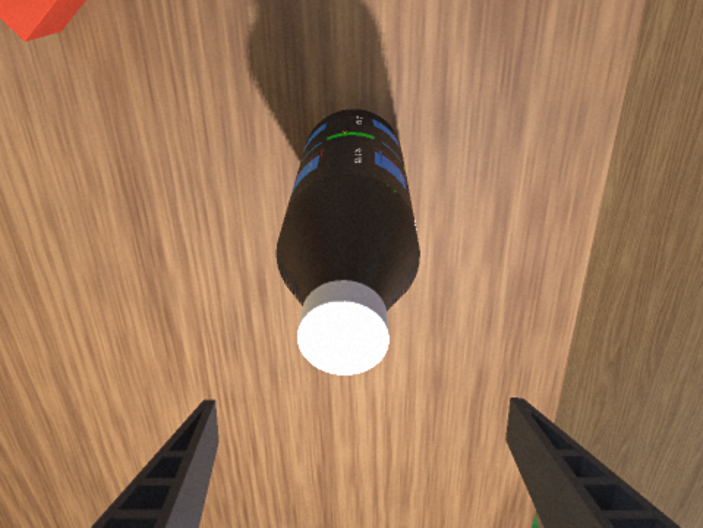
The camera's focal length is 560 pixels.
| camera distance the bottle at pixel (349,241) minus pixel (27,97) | -0.122m. |
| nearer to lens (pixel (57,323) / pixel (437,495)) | Pixel (57,323). |
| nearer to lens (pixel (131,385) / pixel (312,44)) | Pixel (312,44). |
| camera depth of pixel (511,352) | 0.413m. |
